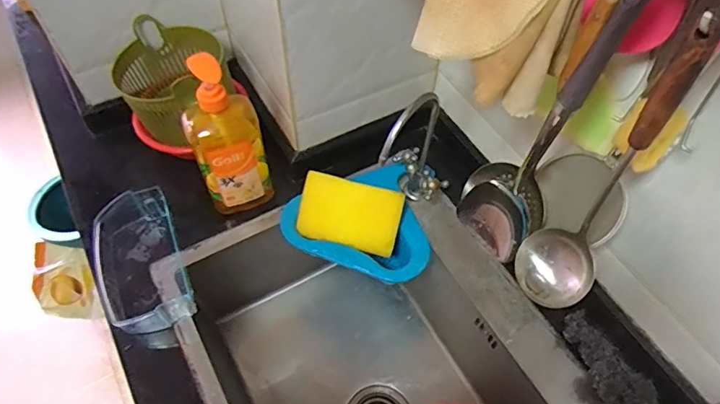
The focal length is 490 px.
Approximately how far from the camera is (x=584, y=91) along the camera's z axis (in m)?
0.412

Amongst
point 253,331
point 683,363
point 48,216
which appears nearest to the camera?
point 683,363

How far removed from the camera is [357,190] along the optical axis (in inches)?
29.72

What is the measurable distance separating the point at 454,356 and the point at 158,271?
46.7cm

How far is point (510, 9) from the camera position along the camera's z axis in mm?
408

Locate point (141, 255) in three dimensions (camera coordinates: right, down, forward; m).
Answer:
(-0.319, 0.079, 0.744)

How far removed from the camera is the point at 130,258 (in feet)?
2.437

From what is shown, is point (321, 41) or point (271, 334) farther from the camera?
point (271, 334)

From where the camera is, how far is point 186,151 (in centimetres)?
78.1

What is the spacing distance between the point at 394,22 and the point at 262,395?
626mm

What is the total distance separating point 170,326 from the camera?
680mm

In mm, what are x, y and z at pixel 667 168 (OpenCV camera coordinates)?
(320, -35, 497)

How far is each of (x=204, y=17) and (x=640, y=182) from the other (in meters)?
0.700

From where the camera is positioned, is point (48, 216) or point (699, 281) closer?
point (699, 281)

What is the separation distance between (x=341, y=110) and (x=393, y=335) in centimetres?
40.1

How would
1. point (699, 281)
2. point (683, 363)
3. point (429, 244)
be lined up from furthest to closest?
point (429, 244) > point (683, 363) > point (699, 281)

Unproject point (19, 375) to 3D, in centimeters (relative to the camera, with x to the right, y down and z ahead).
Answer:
(-97.6, 49.9, 147.5)

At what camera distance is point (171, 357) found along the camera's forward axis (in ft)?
2.208

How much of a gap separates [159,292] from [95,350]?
0.890 m

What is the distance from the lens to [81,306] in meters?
1.382

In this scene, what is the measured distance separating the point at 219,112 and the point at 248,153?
0.073 metres

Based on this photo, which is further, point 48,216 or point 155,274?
point 48,216

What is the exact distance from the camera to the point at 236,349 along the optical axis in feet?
2.788
